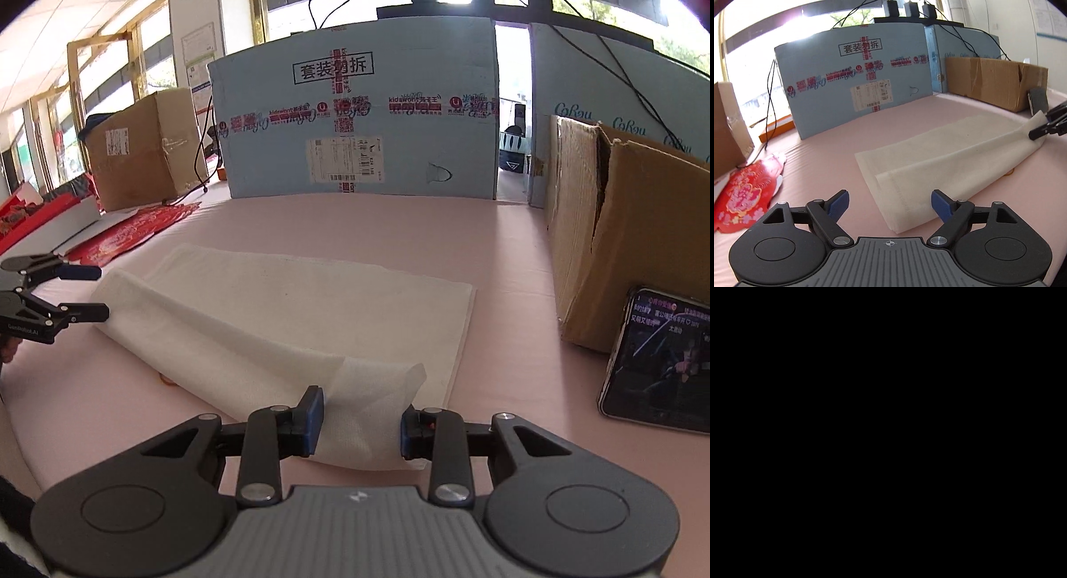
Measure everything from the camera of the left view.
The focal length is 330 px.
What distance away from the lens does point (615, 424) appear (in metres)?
0.140

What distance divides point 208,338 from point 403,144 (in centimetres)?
38.3

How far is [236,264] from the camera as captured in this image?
1.108 feet

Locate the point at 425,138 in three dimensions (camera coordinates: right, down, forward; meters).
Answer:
(0.100, -0.253, 0.421)

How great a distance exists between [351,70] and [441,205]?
0.243m

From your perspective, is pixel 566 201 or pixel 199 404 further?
pixel 566 201

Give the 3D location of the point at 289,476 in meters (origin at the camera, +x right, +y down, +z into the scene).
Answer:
(-0.032, 0.077, 0.145)

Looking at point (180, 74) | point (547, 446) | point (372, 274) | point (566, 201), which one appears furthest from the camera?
point (180, 74)

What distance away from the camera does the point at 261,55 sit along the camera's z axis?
0.403 meters

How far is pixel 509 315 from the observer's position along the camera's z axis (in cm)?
23.2

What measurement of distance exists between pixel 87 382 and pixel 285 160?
45.0 cm

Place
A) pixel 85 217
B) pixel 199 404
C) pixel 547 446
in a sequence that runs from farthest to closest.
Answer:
pixel 85 217, pixel 199 404, pixel 547 446

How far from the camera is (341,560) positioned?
0.130 feet

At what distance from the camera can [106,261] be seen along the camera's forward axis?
42.0 cm

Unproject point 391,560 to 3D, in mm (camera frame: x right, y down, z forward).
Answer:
(5, 36, 40)

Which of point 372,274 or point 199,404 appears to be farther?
point 372,274

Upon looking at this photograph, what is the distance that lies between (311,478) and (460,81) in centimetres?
47.4

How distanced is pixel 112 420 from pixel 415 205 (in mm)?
427

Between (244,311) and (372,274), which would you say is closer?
(244,311)

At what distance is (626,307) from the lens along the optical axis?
0.133 m

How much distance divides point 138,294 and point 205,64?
2173 millimetres

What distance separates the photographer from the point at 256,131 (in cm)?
48.9

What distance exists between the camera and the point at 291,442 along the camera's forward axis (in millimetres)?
92
